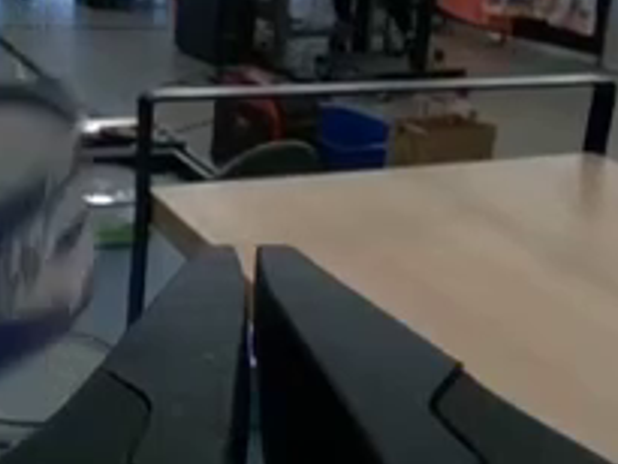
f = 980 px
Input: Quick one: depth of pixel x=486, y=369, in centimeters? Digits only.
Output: 23.3
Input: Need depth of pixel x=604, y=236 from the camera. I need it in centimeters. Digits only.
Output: 32.6
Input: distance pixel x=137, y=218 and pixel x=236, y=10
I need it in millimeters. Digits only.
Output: 4403
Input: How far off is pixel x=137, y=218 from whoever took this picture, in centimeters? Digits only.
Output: 33.2
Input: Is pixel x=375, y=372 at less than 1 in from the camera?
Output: No
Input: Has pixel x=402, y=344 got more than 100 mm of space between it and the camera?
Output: No
